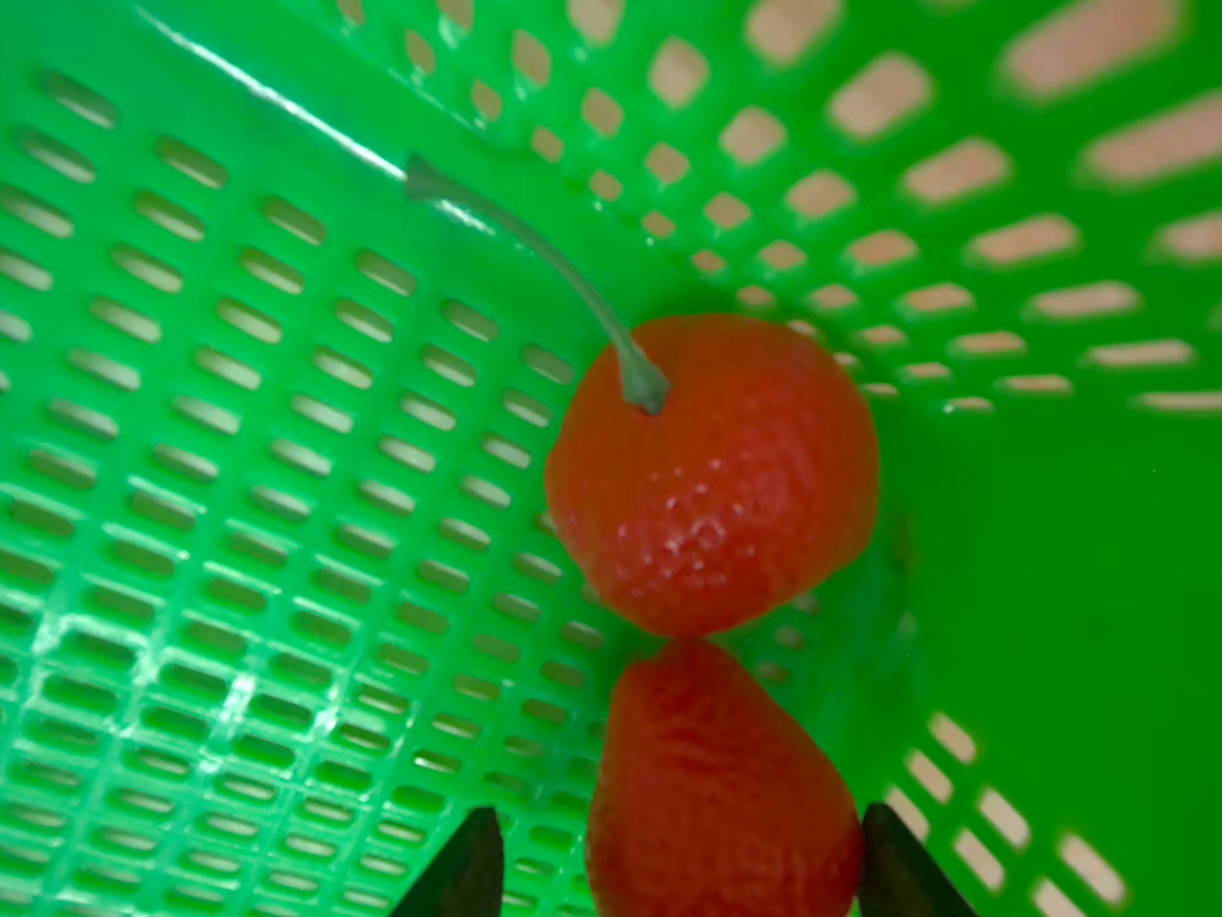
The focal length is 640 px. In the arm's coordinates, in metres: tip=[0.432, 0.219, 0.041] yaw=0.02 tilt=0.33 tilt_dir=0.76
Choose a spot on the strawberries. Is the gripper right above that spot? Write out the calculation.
Strawberries: pixel (720, 840)
Spot straight below the gripper: (671, 855)
Gap right in the image ≈ 0.006 m
Gap up in the image ≈ 0.005 m
Image right, in the arm's axes = (cos(yaw), sin(yaw)) = (cos(0.02), sin(0.02)) = (1.000, 0.020)
Image up, in the arm's axes = (-sin(yaw), cos(yaw)) = (-0.020, 1.000)
Move = gap right · image right + gap up · image up = 0.006 · (1.000, 0.020) + 0.005 · (-0.020, 1.000) = (0.006, 0.005) m
New position = tip + move = (0.432, 0.219) + (0.006, 0.005) = (0.438, 0.224) m
Length of the move = √(0.006² + 0.005²) = 0.008 m
Lined up (within 0.02 m)? 0.008 < 0.02, so yes
